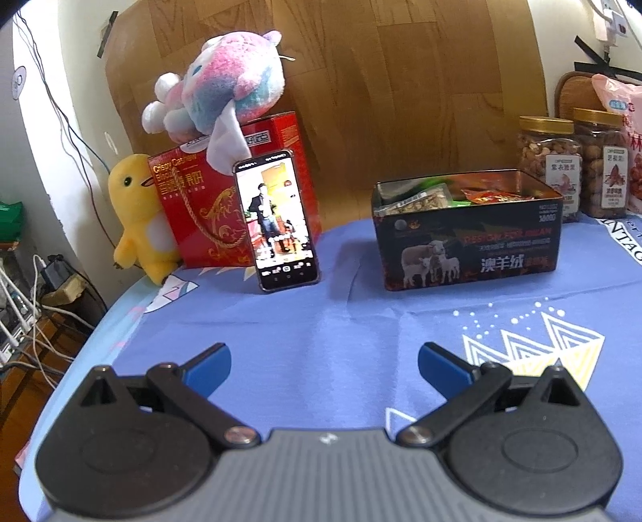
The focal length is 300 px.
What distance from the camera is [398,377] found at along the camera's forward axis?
0.210 m

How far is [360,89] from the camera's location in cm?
37.4

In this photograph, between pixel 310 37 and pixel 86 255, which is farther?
pixel 86 255

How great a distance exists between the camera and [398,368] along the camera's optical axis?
0.217m

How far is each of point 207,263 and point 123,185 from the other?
0.619 ft

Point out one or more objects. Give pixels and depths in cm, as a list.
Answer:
- phone (277, 221): 33.5 cm
- dark tin (468, 233): 25.5 cm
- yellow plush duck (141, 217): 39.2 cm
- wood-grain panel (401, 88): 36.3 cm
- red gift box (197, 201): 37.7 cm
- worktop (341, 333): 26.3 cm

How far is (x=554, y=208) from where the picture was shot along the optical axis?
8.80 inches

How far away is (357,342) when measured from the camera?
0.250 metres

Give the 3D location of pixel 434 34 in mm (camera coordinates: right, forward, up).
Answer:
(150, 299, 343)

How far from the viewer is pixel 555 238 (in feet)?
0.785

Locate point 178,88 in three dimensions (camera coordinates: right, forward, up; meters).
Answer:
(-0.208, 0.316, 0.260)

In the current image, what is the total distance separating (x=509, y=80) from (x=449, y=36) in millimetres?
114

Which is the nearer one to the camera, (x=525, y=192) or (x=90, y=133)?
(x=525, y=192)

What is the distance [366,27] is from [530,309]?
0.410 metres

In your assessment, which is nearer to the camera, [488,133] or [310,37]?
[310,37]

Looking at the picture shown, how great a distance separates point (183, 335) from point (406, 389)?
0.249m

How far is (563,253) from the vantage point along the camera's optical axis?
0.276 metres

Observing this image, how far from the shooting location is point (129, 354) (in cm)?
30.4
